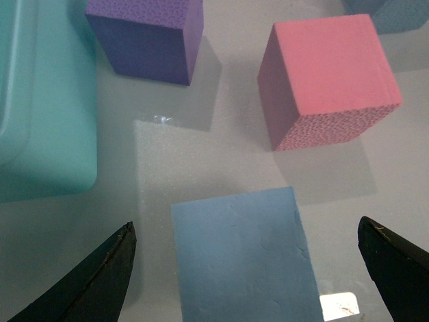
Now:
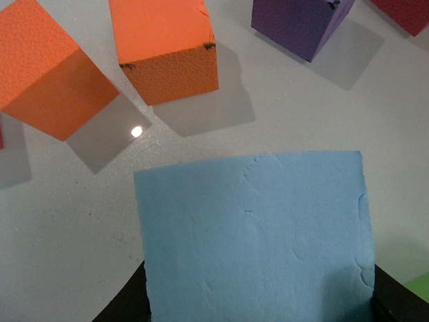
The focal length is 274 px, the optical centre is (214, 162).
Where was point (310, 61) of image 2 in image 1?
out of view
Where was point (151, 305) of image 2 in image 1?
on the gripper
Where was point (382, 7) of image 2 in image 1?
out of view
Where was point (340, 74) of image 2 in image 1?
out of view
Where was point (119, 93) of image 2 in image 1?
out of view
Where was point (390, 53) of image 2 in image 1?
out of view
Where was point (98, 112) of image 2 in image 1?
out of view
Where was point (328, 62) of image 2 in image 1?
out of view
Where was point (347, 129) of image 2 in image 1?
out of view
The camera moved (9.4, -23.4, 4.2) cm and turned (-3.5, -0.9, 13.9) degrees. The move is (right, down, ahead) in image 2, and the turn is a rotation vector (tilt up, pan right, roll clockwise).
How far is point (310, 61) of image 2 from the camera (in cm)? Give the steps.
Same point in image 1: out of view, so can't triangulate
Depth ≈ 21.9 cm
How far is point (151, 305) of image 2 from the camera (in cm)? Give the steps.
Same point in image 1: it moves with the camera, so can't triangulate
Depth ≈ 6.4 cm
